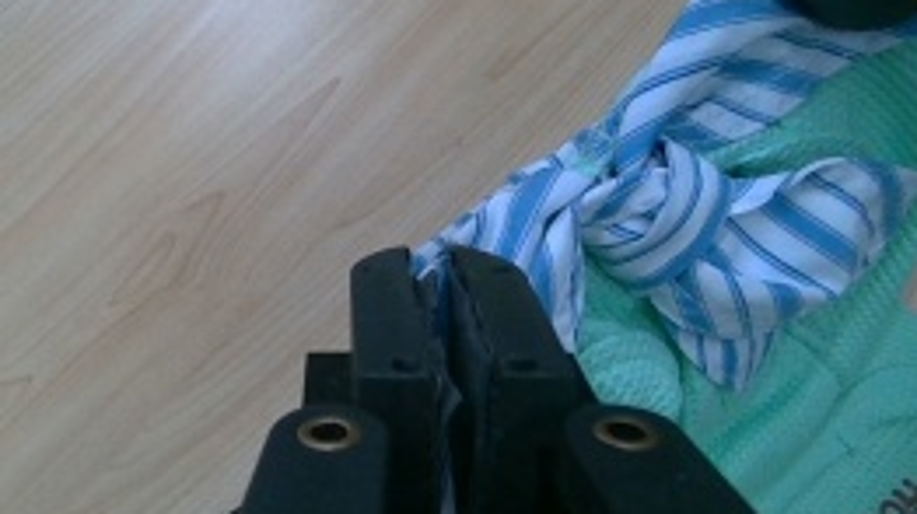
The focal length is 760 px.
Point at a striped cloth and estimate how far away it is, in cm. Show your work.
Position in the image: (740, 250)
Edge pixels: (633, 78), (839, 293)
Apparent size = √((839 − 633)² + (293 − 78)²) = 298 px
Physical size ≈ 4.8 cm
Distance = focal length × physical size ÷ apparent size = 760 × 4.8 ÷ 298 = 12.2 cm
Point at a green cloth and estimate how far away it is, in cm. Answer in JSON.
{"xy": [883, 435], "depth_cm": 20.7}
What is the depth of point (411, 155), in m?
0.297
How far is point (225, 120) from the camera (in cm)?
32.0
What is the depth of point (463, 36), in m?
0.324
